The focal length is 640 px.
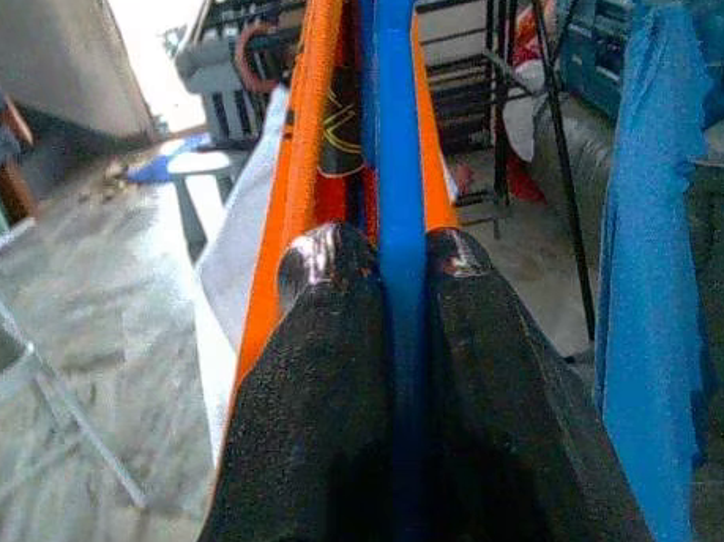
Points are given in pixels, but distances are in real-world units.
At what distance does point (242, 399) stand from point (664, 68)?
2.156 ft

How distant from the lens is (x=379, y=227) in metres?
0.09

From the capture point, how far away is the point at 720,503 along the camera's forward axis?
38.11 inches

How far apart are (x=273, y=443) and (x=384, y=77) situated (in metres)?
0.06

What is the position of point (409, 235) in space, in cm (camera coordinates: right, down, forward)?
(0.6, -0.5, 8.6)

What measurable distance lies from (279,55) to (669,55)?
38.4 cm

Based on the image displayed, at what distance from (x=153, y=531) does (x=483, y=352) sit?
3.967 ft

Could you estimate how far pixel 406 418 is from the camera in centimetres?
7.5

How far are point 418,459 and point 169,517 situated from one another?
47.31 inches

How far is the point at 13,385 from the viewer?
97.2 centimetres

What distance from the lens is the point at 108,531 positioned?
114.2 centimetres

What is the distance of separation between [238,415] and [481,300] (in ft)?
0.10

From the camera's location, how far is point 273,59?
644 mm

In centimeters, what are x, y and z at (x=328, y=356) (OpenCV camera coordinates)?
(-0.3, 0.9, 6.7)

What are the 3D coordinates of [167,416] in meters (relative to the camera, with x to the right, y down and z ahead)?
(-0.416, 0.313, 1.364)

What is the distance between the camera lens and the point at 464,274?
3.16 inches

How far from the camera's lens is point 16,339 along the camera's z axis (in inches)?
40.10

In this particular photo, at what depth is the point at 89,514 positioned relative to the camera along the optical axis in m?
1.18

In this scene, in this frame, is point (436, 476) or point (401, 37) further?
point (401, 37)
